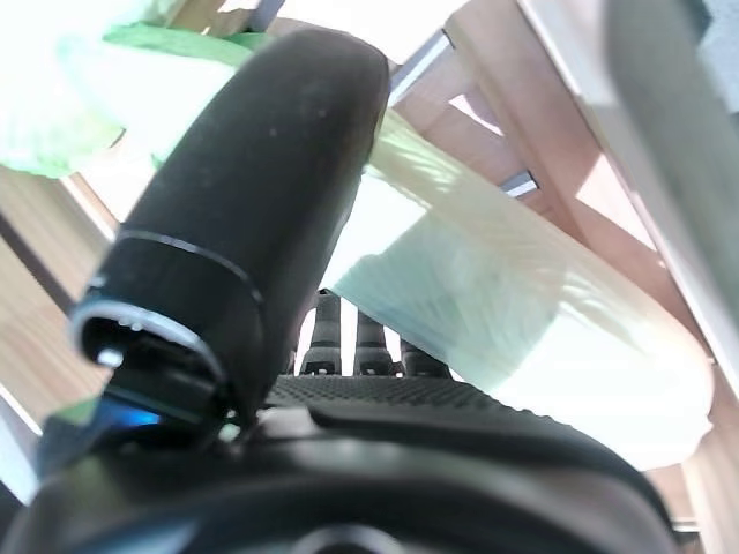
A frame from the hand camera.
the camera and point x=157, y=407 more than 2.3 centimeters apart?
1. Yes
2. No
1

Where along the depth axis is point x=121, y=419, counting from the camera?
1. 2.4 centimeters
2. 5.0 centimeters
2

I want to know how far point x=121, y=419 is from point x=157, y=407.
0.6 centimeters

